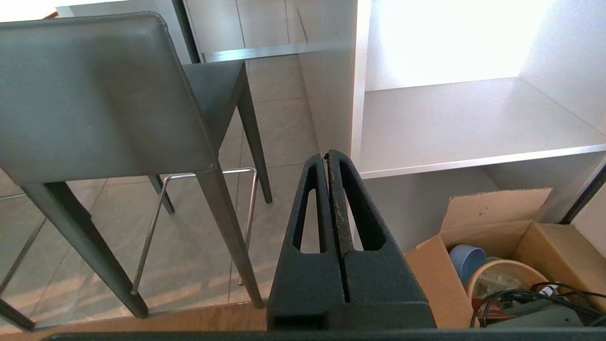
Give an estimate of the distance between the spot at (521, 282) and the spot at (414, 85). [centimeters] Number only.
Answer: 56.6
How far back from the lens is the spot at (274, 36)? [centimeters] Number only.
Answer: 213.7
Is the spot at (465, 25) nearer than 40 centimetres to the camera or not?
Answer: No.
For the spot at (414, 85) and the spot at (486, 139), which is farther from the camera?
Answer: spot at (414, 85)
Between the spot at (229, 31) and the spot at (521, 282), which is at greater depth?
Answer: spot at (229, 31)
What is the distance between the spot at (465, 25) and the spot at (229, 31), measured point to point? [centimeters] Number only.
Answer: 173.2
